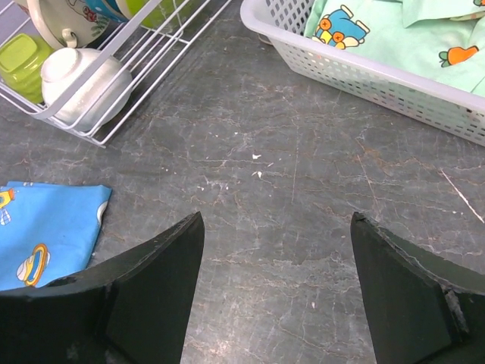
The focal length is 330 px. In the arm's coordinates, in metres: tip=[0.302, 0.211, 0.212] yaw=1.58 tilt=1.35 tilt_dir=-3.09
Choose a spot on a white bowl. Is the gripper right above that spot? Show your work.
White bowl: pixel (68, 61)
Where the gripper would land: (316, 288)
Gap right in the image ≈ -0.286 m
Gap up in the image ≈ 0.265 m
Image right, in the arm's axes = (cos(yaw), sin(yaw)) = (cos(1.58), sin(1.58)) = (-0.009, 1.000)
Image up, in the arm's axes = (-sin(yaw), cos(yaw)) = (-1.000, -0.009)
Move = gap right · image right + gap up · image up = -0.286 · (-0.009, 1.000) + 0.265 · (-1.000, -0.009) = (-0.262, -0.288) m
New position = tip + move = (0.302, 0.211) + (-0.262, -0.288) = (0.040, -0.077) m
Distance to move = √((-0.262)² + (-0.288)²) = 0.389 m
Lined up (within 0.02 m)? 0.389 ≥ 0.02, so no
